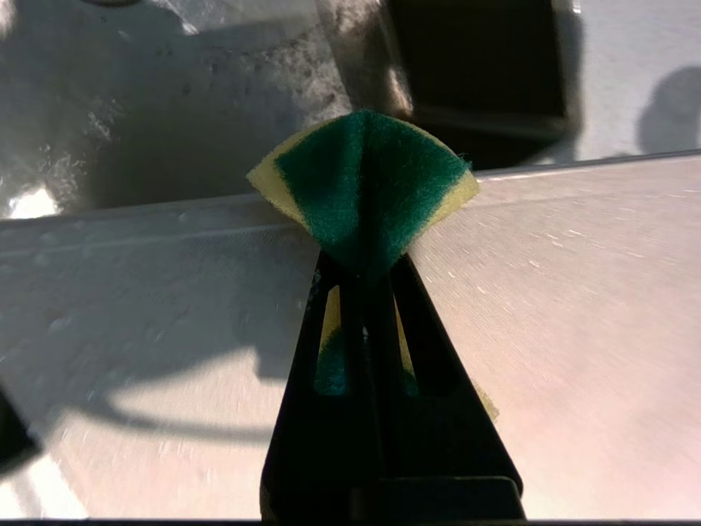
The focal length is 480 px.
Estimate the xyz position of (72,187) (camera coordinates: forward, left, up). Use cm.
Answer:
(43.1, 26.2, 7.2)

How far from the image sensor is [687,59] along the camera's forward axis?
0.450m

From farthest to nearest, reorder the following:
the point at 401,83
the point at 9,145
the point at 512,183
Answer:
the point at 401,83
the point at 9,145
the point at 512,183

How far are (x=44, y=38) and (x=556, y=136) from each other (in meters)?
0.451

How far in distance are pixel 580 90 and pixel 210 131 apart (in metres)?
0.344

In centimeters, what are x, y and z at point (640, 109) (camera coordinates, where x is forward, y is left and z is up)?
(45.4, -26.7, 14.1)

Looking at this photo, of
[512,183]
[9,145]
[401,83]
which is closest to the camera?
[512,183]

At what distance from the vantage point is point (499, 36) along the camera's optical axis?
1.367 ft

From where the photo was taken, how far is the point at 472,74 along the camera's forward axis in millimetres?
461

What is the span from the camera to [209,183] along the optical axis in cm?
48.6

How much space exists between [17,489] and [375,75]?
0.499 metres

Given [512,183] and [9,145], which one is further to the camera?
[9,145]

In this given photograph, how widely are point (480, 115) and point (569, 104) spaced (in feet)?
0.279

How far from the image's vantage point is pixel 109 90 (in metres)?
0.429

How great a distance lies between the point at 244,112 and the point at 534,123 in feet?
0.915

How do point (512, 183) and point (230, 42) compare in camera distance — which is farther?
point (230, 42)

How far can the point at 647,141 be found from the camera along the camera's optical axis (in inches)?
18.42

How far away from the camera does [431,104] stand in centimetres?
53.2

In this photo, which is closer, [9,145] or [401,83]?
[9,145]

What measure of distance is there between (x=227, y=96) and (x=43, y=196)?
20.0cm

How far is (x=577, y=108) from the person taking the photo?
1.376ft

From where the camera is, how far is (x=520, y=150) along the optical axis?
0.422m

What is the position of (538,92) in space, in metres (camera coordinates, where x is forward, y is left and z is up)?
(0.409, -0.157, 0.143)
